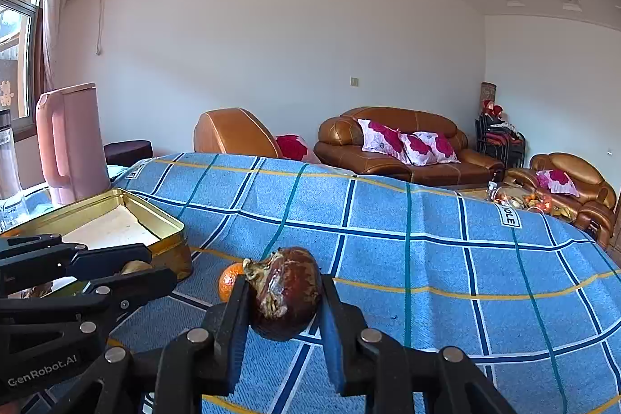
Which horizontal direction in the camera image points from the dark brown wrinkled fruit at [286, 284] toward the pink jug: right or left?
Left

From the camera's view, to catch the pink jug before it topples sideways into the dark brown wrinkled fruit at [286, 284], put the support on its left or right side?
Right

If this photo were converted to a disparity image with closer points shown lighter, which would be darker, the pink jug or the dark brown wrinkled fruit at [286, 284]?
The pink jug

